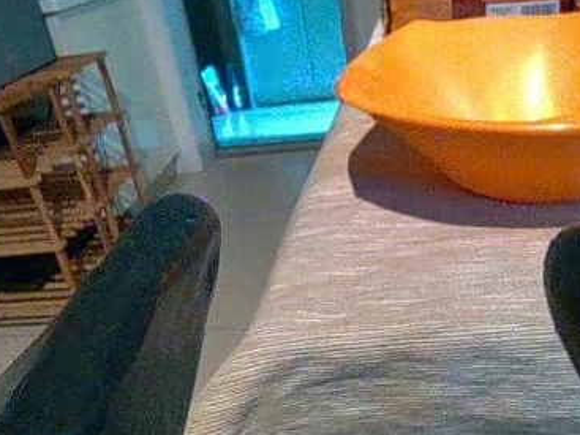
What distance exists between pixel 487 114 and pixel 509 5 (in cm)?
28.4

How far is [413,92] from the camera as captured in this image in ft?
1.11

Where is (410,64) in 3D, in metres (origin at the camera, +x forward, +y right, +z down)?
(0.354, 0.068, -0.086)

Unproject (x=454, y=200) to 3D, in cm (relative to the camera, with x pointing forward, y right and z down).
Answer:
(29.8, 7.8, -0.8)

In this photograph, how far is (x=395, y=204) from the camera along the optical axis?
0.31 meters

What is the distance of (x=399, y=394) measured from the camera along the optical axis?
0.23 metres

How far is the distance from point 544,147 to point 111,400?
0.20m

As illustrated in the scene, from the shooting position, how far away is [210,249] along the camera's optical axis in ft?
0.33

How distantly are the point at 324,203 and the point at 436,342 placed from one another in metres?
0.12

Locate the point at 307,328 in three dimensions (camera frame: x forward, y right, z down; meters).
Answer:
(0.234, 0.007, 0.040)

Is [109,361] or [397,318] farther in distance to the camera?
[397,318]

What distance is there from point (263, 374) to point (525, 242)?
0.12m

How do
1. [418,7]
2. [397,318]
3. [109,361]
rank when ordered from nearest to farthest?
[109,361]
[397,318]
[418,7]

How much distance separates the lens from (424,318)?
0.737 feet

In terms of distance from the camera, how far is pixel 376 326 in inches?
8.92

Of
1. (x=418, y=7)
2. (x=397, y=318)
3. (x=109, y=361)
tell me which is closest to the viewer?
(x=109, y=361)

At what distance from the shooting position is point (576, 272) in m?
0.09

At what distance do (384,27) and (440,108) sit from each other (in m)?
0.32

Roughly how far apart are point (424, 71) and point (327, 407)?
200mm

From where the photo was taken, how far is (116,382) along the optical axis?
66 mm

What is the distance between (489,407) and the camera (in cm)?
22.4

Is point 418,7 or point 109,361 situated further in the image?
point 418,7
